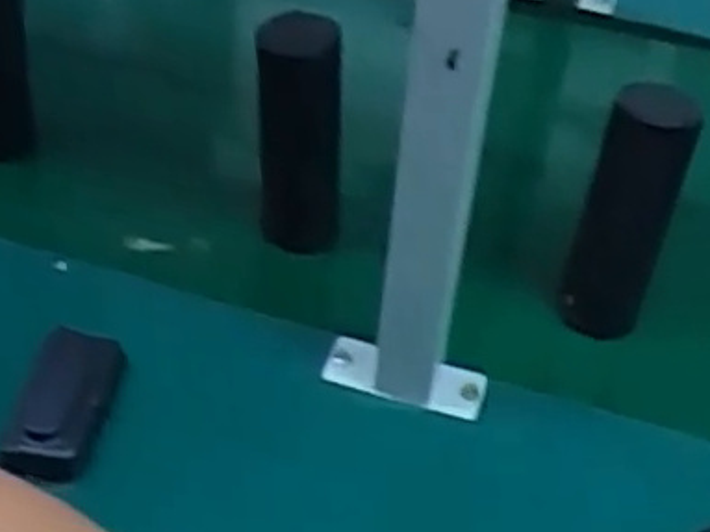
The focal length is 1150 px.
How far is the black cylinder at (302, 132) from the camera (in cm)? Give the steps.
Opposite edges: (299, 10), (299, 255)
Physical span ≈ 15.8 cm
Span in the image = 255 − 10 = 245 px
Depth = focal length × physical span ÷ span in the image = 1150 × 15.8 ÷ 245 = 74.2 cm
